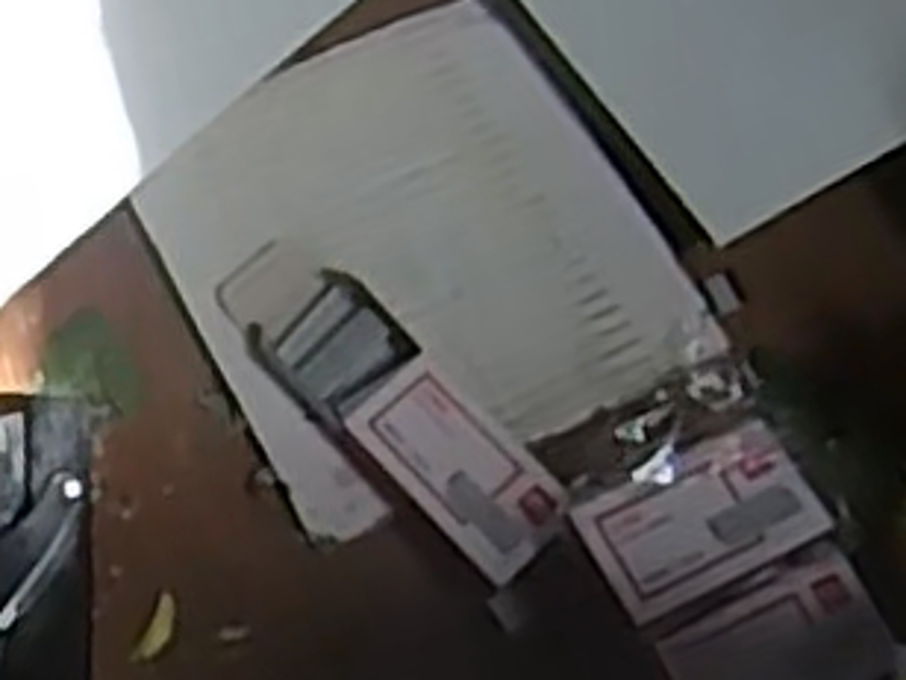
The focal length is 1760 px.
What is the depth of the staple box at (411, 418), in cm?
54.9
